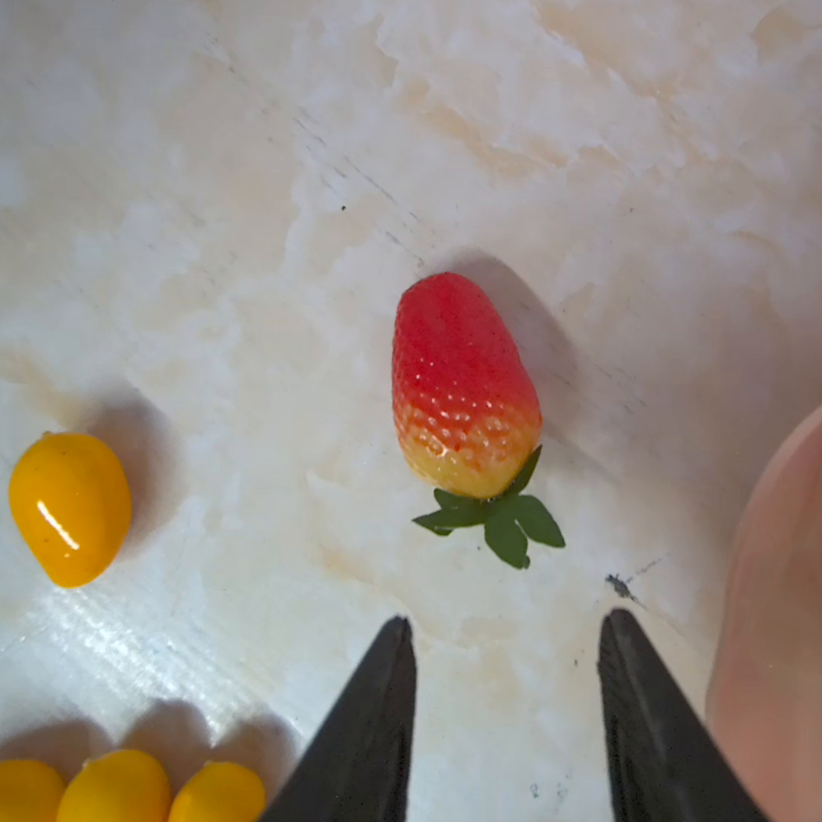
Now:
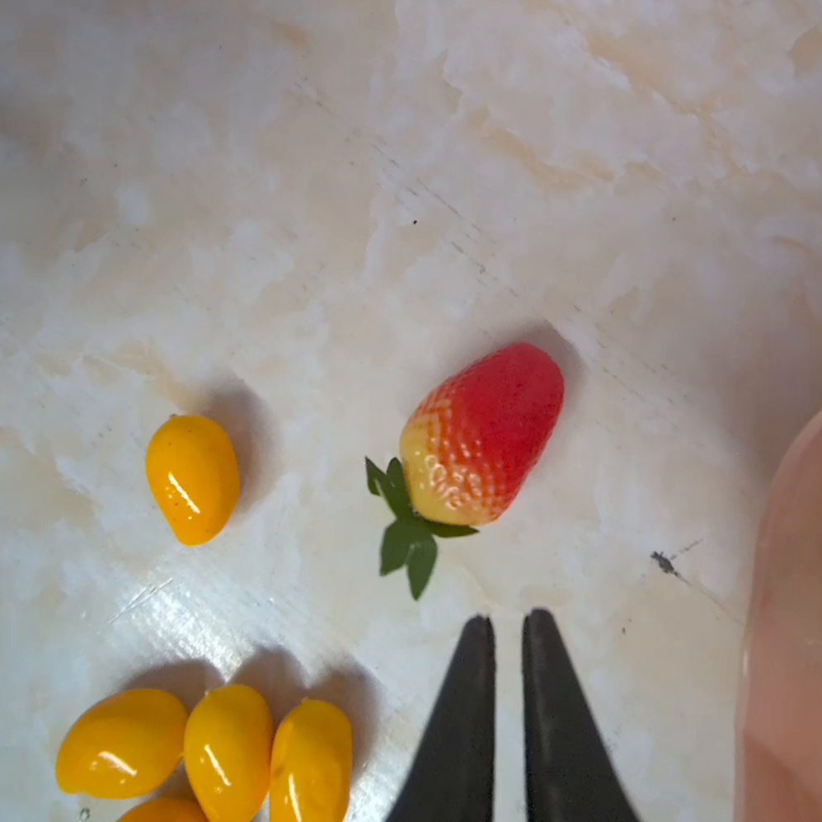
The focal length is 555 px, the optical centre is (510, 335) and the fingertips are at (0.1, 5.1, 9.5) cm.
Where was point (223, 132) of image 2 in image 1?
[115, 98]
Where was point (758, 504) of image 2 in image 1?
[722, 523]
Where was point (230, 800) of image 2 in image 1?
out of view
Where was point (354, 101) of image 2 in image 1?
[273, 68]
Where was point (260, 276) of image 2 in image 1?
[159, 268]
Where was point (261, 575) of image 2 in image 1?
[159, 616]
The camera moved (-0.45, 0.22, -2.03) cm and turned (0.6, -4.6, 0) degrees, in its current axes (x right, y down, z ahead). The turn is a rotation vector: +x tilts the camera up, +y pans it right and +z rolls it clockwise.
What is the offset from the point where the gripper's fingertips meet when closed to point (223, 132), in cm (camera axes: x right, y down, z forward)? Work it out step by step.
Match in image 1: (115, 98)
Lens distortion: small
Corrected for the turn = (115, 98) rotated by (-0.6, 4.6, 0) degrees = (180, 117)
Disparity in x = 180 − 223 = -43 px
Pixels from centre = 180 − 510 = -330 px
Depth = (focal length × move right − pixels from centre × move ahead) / disparity = (555 × (-0.45) − (-330) × (-2.03)) / (-43) = (-249.75 − 669.9) / (-43) = -919.65 / (-43) = 21.4 cm
Right of the camera ≈ -11.1 cm
Down from the camera ≈ -7.3 cm
From the fingertips = (right, down, depth) − fingertips = (-11.1, -7.3, 21.4) − (0.1, 5.1, 9.5) = (-11.2, -12.4, 11.9) cm
Between the fingers? no
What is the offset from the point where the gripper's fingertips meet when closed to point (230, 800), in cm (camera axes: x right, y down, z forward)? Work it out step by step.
Match in image 1: out of view, so can't triangulate
Estimated depth ≈ 16.5 cm
Right of the camera ≈ -8.3 cm
Down from the camera ≈ 12.9 cm
From the fingertips = (right, down, depth) − fingertips = (-8.3, 12.9, 16.5) − (0.1, 5.1, 9.5) = (-8.4, 7.8, 7.0) cm
Between the fingers? no
